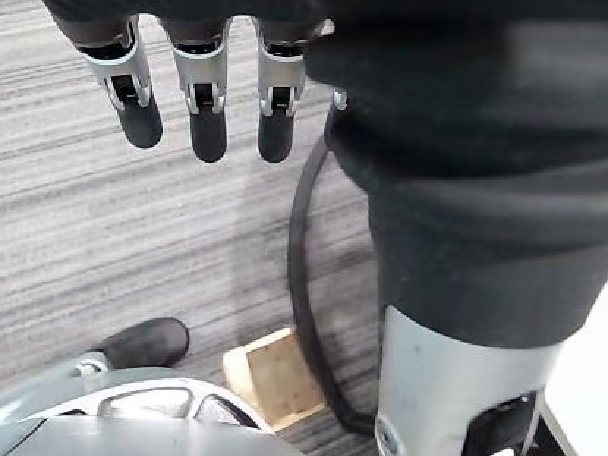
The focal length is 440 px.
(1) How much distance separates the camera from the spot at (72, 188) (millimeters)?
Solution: Around 558 millimeters
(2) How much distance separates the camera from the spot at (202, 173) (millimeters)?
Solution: Around 606 millimeters
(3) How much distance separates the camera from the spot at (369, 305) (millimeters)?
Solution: Around 614 millimeters
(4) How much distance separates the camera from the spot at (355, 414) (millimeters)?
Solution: Around 569 millimeters
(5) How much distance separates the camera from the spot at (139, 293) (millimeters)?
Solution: Around 538 millimeters
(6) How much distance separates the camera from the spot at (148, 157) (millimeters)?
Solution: Around 594 millimeters
